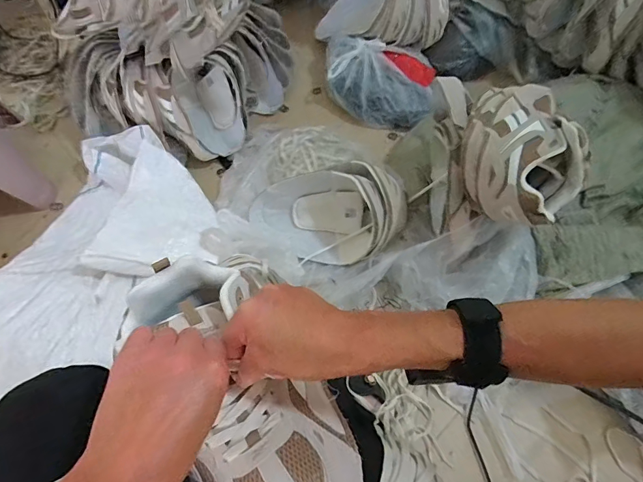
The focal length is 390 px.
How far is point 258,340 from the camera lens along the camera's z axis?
25.9cm

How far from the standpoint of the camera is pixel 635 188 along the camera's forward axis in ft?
2.428

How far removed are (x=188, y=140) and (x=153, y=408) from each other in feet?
2.267

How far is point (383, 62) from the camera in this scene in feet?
2.930

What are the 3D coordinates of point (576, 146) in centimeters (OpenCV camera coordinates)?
(33.9, -12.5, 52.4)

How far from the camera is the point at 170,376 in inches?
9.05

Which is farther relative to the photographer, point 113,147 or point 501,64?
point 501,64

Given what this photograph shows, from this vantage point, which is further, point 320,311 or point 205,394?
point 320,311

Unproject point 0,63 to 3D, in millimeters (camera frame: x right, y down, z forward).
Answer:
(-748, -414, 918)

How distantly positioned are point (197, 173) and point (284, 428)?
2.223 feet

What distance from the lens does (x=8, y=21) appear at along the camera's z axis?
96.1 cm

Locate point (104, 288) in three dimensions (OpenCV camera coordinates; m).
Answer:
(-0.373, 0.083, 0.678)

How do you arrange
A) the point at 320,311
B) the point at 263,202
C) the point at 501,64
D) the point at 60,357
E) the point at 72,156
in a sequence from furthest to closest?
1. the point at 501,64
2. the point at 72,156
3. the point at 263,202
4. the point at 60,357
5. the point at 320,311

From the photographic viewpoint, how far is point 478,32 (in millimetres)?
941

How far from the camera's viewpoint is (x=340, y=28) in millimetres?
969

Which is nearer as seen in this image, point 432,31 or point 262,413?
point 262,413

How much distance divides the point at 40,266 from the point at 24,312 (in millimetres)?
111

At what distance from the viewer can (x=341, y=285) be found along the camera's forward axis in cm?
71.2

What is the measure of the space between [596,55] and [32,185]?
3.861 feet

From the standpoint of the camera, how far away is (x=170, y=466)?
0.693 feet

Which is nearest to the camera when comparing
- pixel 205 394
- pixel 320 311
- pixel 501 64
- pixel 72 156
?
pixel 205 394

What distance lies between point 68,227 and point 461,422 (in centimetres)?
80.7

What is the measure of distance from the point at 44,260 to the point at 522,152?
809 millimetres
